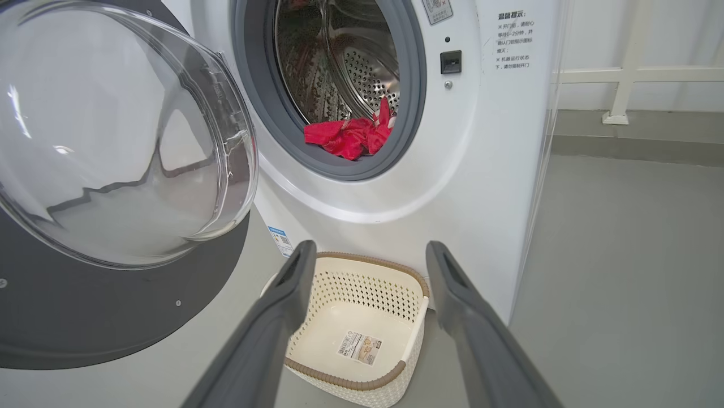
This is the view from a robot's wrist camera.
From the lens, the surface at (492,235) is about 36 centimetres away.
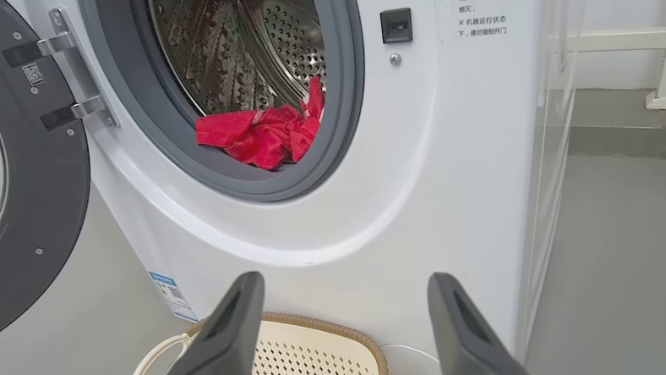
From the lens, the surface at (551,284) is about 64 centimetres away.
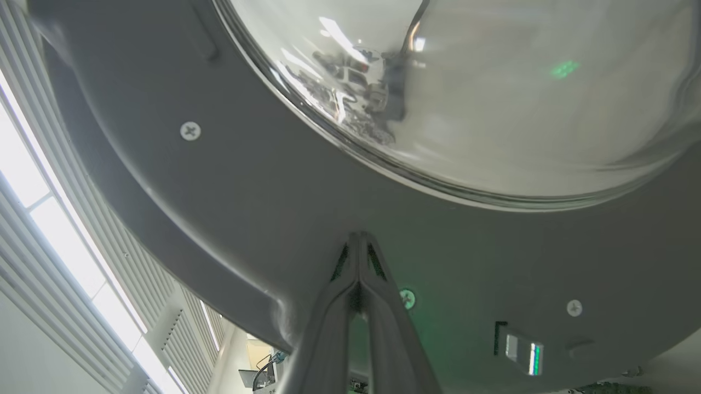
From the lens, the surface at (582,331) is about 12 centimetres away.
